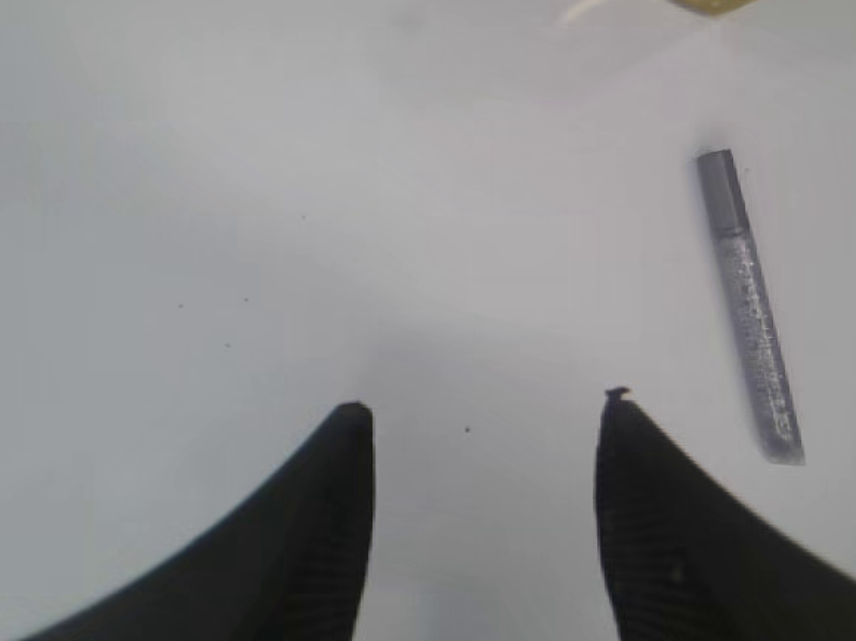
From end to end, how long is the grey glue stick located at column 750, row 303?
It's about 5.0 inches long.
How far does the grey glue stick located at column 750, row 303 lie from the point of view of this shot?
The camera is 11.1 inches from the grey glue stick located at column 750, row 303.
